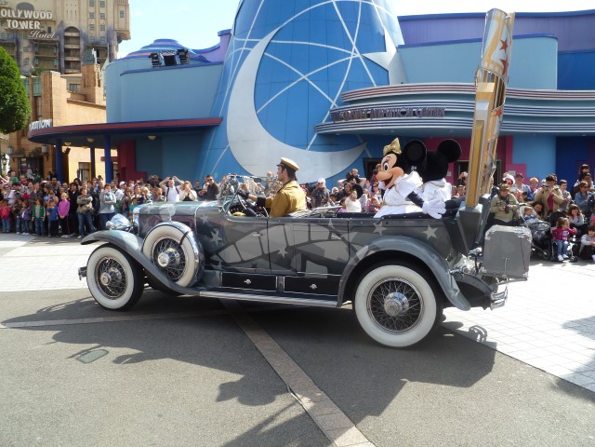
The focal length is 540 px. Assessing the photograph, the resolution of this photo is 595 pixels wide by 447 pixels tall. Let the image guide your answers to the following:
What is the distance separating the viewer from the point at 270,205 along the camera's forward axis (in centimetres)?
684

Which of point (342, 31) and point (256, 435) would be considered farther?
point (342, 31)

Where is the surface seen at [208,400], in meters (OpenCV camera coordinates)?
(-0.67, 1.34, 4.10)

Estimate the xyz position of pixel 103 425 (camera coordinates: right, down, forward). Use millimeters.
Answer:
(-1321, 1372, 3684)

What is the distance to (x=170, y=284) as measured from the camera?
6113 mm

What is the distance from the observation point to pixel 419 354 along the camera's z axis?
17.1ft

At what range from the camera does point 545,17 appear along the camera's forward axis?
84.5ft

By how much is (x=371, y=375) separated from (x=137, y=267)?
3291 mm

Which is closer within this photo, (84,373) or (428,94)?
(84,373)

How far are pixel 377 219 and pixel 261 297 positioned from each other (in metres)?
1.48

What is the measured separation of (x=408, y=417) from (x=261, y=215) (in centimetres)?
358

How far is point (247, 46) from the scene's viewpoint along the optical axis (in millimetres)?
21188

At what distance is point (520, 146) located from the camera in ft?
64.1

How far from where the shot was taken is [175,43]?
31188 mm

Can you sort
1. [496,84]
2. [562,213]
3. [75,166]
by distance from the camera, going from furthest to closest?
[75,166]
[562,213]
[496,84]

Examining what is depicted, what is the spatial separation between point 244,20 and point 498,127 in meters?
18.1

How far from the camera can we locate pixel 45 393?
420cm

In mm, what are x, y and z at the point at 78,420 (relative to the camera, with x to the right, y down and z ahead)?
(-1518, 1363, 3746)

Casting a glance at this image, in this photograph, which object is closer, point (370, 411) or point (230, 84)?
point (370, 411)

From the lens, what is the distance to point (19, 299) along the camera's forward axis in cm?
748

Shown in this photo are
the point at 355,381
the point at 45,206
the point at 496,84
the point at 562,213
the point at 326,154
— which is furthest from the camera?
the point at 326,154

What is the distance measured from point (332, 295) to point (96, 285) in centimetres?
302

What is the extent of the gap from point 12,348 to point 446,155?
490cm
